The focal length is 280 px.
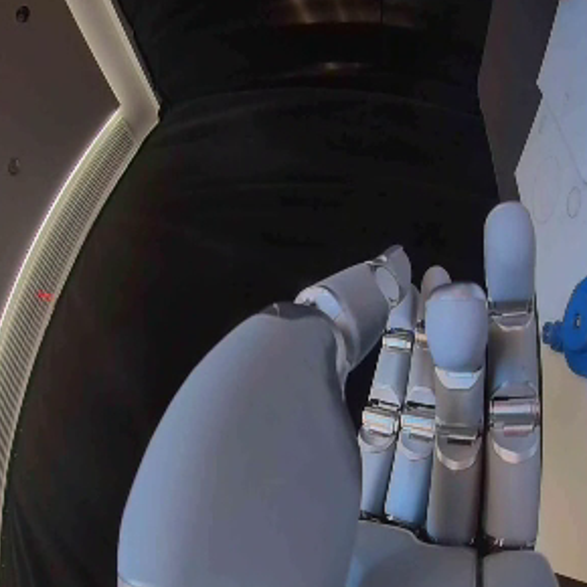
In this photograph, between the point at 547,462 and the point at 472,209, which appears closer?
the point at 547,462

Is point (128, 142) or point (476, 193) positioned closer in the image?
point (476, 193)

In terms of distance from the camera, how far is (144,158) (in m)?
1.269

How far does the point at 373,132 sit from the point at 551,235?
0.832 meters

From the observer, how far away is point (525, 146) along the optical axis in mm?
250

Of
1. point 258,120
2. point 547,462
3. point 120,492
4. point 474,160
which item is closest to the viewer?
point 547,462

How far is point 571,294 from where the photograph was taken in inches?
5.34

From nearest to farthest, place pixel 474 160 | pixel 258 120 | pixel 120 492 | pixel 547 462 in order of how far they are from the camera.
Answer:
1. pixel 547 462
2. pixel 120 492
3. pixel 474 160
4. pixel 258 120

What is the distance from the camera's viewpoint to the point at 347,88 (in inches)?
42.20

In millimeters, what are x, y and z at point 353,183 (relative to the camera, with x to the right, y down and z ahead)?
(176, -275, 823)

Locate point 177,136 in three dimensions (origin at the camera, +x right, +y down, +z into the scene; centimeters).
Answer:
(-57.3, -62.7, 125.4)

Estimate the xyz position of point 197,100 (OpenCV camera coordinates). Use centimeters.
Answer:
(-53.2, -85.4, 137.4)

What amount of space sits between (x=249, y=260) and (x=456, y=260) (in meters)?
0.560

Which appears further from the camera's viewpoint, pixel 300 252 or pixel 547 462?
pixel 300 252

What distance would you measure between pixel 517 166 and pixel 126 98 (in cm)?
172.0

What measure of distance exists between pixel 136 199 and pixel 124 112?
53.7cm

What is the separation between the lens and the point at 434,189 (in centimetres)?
75.0

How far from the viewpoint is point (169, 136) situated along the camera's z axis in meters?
1.286

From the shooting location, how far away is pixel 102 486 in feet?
2.065

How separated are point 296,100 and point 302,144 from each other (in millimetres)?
279

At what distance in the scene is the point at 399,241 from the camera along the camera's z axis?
27.44 inches

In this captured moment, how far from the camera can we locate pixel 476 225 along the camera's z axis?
0.666 meters

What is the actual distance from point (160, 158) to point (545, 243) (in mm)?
1411
